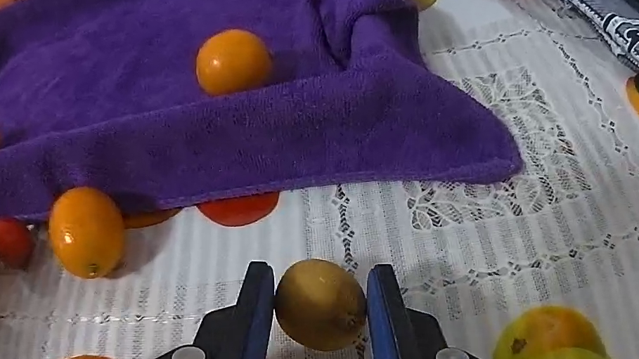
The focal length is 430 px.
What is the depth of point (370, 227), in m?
0.152
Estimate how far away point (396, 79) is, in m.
0.144
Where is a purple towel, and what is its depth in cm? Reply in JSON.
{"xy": [144, 81], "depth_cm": 22.4}
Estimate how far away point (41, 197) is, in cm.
16.4
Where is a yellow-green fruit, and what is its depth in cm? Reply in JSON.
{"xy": [320, 312], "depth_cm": 11.2}
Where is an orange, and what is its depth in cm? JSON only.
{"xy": [86, 232], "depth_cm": 14.0}
